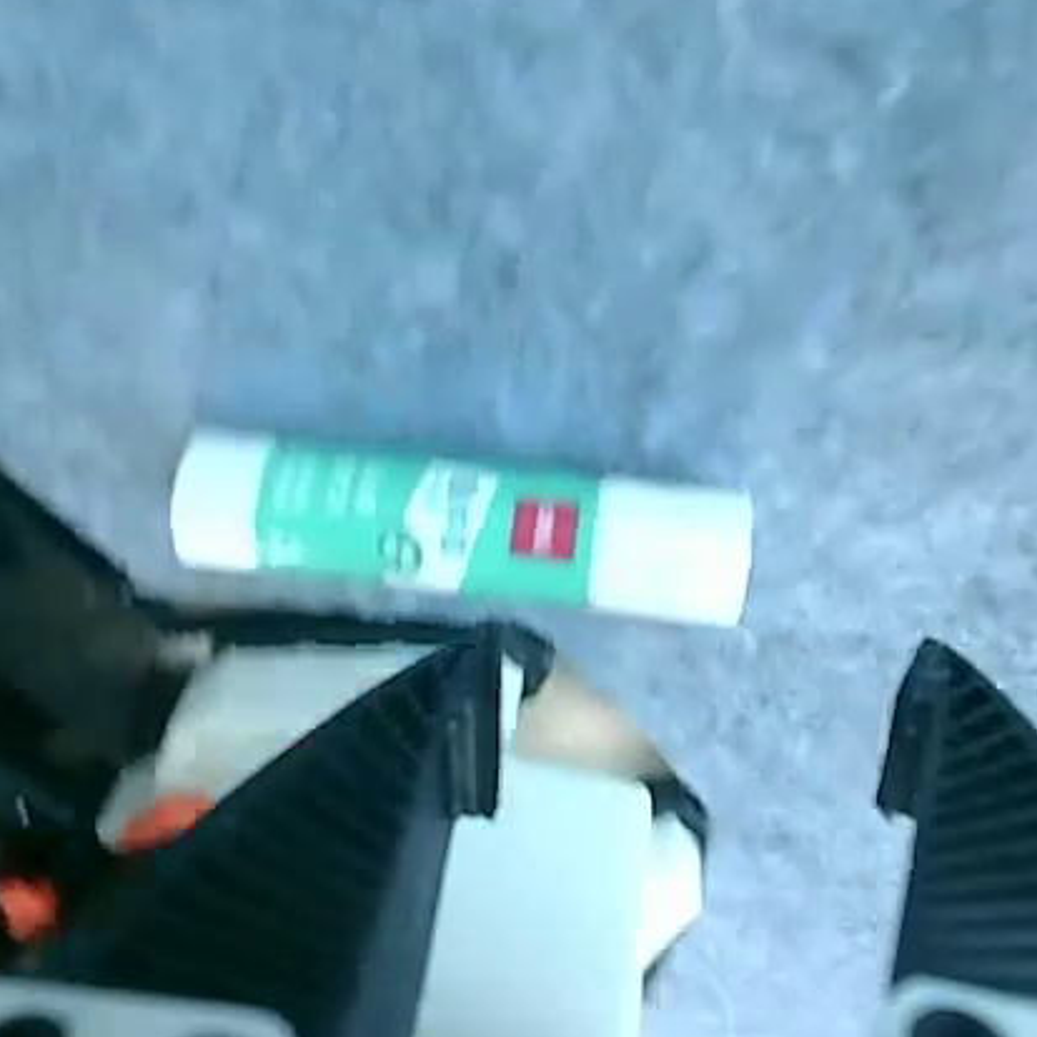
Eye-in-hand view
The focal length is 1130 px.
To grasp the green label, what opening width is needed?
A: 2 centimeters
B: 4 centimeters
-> A
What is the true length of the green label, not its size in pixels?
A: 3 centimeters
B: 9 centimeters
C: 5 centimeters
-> C
